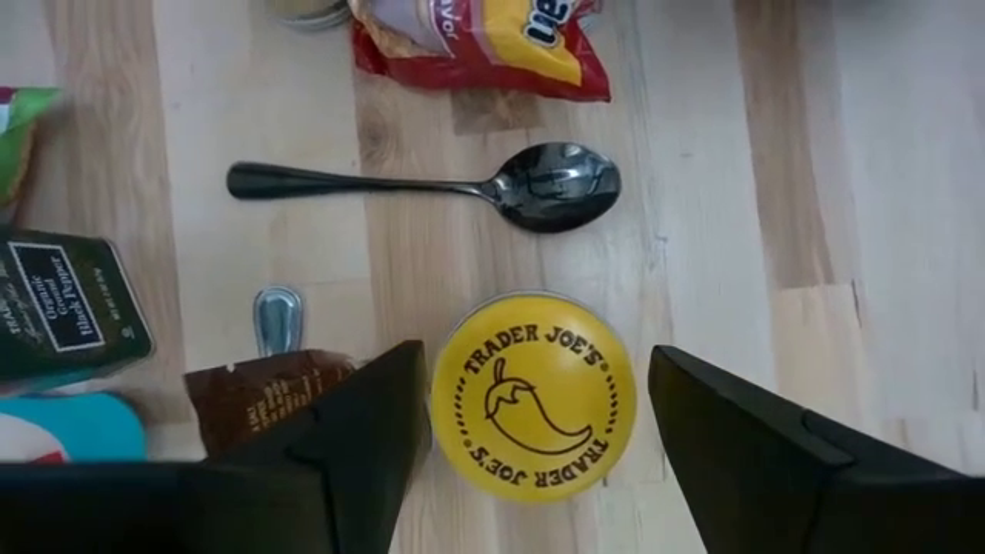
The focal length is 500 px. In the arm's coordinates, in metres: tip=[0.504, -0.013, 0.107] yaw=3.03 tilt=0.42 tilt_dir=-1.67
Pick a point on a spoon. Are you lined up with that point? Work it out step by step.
Spoon: at (556, 186)
Spot straight below the gripper: (539, 363)
Error right in the picture ≈ 0.015 m
Error up in the picture ≈ 0.063 m
Picture right, in the arm's axes = (cos(yaw), sin(yaw)) = (cos(3.03), sin(3.03)) = (-0.994, 0.111)
Picture up, in the arm's axes = (-sin(yaw), cos(yaw)) = (-0.111, -0.994)
Move = error right × picture right + error up × picture up = 0.015 × (-0.994, 0.111) + 0.063 × (-0.111, -0.994) = (-0.022, -0.061) m
Target = tip + move = (0.504, -0.013) + (-0.022, -0.061) = (0.482, -0.074) m
Length of the move = √((-0.022)² + (-0.061)²) = 0.065 m
Lined up (within 0.02 m)? 0.065 ≥ 0.02, so no
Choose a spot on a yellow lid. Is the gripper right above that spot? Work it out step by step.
Yellow lid: at (534, 390)
Spot straight below the gripper: (539, 363)
Error right in the picture ≈ 0.000 m
Error up in the picture ≈ -0.006 m
Picture right, in the arm's axes = (cos(yaw), sin(yaw)) = (cos(3.03), sin(3.03)) = (-0.994, 0.111)
Picture up, in the arm's axes = (-sin(yaw), cos(yaw)) = (-0.111, -0.994)
Move = error right × picture right + error up × picture up = 0.000 × (-0.994, 0.111) + (-0.006) × (-0.111, -0.994) = (0.001, 0.006) m
Target = tip + move = (0.504, -0.013) + (0.001, 0.006) = (0.505, -0.007) m
Length of the move = √(0.001² + 0.006²) = 0.006 m
Lined up (within 0.02 m)? 0.006 < 0.02, so yes
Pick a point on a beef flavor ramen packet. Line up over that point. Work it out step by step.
Beef flavor ramen packet: at (433, 43)
Spot straight below the gripper: (539, 363)
Error right in the picture ≈ -0.034 m
Error up in the picture ≈ 0.116 m
Picture right, in the arm's axes = (cos(yaw), sin(yaw)) = (cos(3.03), sin(3.03)) = (-0.994, 0.111)
Picture up, in the arm's axes = (-sin(yaw), cos(yaw)) = (-0.111, -0.994)
Move = error right × picture right + error up × picture up = -0.034 × (-0.994, 0.111) + 0.116 × (-0.111, -0.994) = (0.021, -0.119) m
Target = tip + move = (0.504, -0.013) + (0.021, -0.119) = (0.525, -0.132) m
Length of the move = √(0.021² + (-0.119)²) = 0.121 m
Lined up already (within 0.02 m)? 0.121 ≥ 0.02, so no
